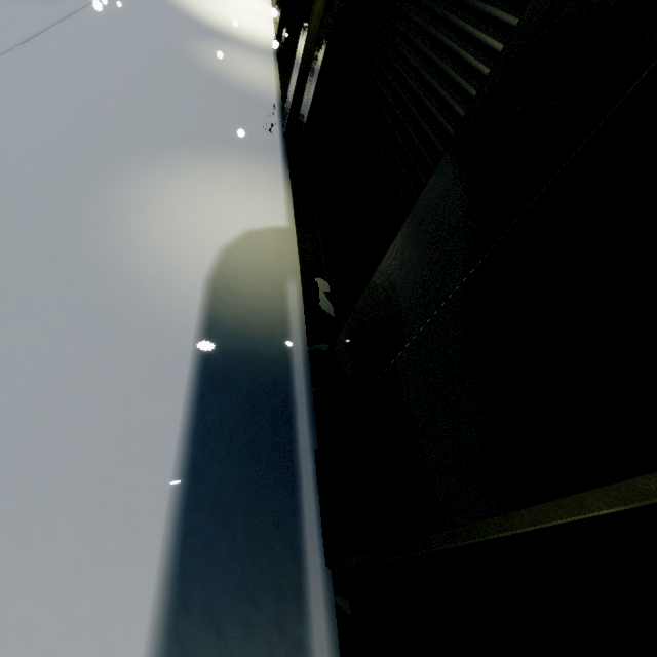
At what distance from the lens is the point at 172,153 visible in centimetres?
555

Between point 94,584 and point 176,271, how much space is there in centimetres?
302

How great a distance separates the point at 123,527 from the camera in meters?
2.37

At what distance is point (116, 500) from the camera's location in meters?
2.44

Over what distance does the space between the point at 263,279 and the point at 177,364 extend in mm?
1638

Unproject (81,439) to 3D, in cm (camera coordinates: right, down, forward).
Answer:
(-196, 88, 260)

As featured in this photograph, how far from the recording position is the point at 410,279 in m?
2.32

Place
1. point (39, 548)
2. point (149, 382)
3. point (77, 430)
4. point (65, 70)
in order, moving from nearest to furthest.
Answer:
point (39, 548) < point (77, 430) < point (149, 382) < point (65, 70)

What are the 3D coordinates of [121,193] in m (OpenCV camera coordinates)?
(-2.84, -1.85, 4.51)

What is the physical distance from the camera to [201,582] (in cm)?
231

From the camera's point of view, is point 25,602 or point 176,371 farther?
point 176,371

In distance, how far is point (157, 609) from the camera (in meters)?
2.16

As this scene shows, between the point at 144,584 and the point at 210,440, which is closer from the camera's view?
the point at 144,584

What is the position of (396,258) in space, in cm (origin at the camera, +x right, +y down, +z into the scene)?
(53, -54, 253)

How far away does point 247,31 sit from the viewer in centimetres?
1226

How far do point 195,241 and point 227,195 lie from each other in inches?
53.5

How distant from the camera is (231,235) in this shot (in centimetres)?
473

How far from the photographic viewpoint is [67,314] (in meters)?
3.19

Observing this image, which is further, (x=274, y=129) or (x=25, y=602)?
(x=274, y=129)

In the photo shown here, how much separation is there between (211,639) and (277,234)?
15.1ft

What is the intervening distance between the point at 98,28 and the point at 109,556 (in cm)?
1102

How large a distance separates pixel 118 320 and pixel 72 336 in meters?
0.40

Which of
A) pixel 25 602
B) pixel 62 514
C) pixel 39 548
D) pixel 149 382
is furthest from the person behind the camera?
pixel 149 382
